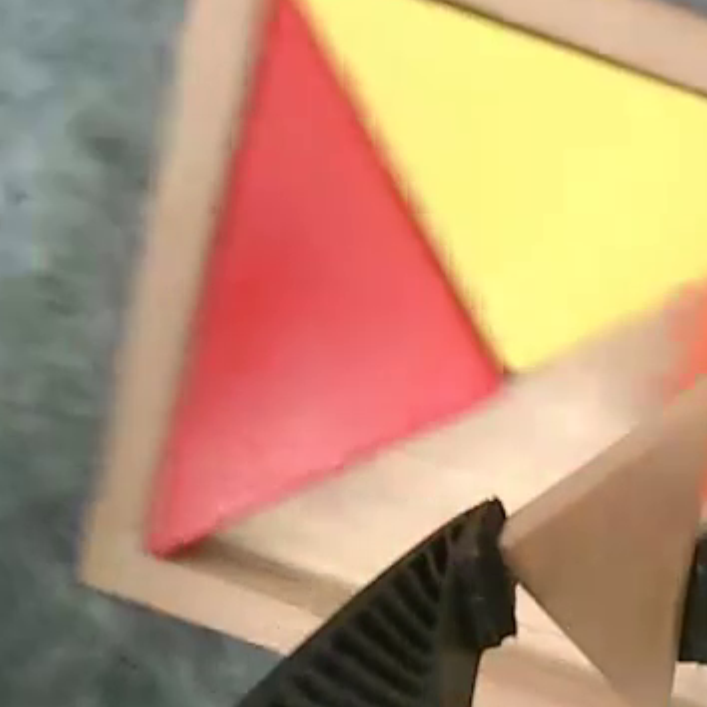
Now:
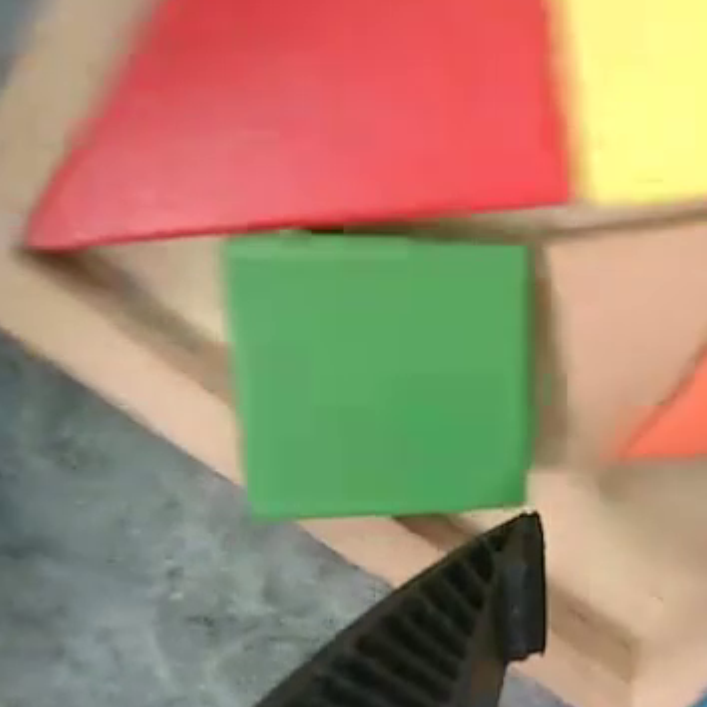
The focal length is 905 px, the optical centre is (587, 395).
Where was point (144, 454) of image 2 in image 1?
[272, 670]
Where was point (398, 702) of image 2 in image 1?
on the gripper
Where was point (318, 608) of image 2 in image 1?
out of view
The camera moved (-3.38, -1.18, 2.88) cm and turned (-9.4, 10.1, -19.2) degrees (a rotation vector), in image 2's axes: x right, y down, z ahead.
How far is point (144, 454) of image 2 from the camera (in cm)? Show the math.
Same point in image 1: (272, 670)
Lens distortion: small
Corrected for the turn = (272, 670) rotated by (9.4, -10.1, 19.2) degrees = (38, 382)
Parallax in x = 38 - 144 = -106 px
Pixels from centre = 38 - 587 = -549 px
Depth = (focal length * move right - pixels from centre * move ahead) / parallax = (905 * (-3.38) - (-549) * 2.88) / (-106) = (-3058.9 - (-1581.12)) / (-106) = -1477.78 / (-106) = 13.9 cm
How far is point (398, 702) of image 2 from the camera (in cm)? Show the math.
Same point in image 1: it moves with the camera, so can't triangulate
Depth by eye ≈ 9.2 cm
